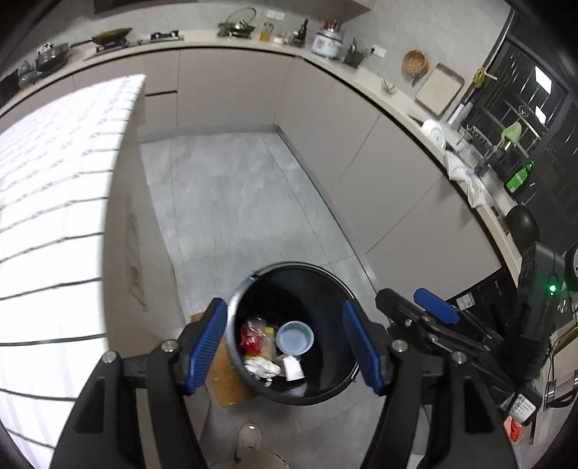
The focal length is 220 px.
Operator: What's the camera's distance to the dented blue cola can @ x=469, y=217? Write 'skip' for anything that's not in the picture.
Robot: skip
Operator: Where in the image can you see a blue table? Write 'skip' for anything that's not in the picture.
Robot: skip
Operator: What's the distance to the point at x=139, y=294 from the camera position?
Robot: roughly 29.1 cm
Operator: Tell me how far into the scene the crumpled white paper wad @ x=261, y=367 sits, measured from the camera. Write 'skip' for anything that's not in the picture.
Robot: roughly 42.6 cm
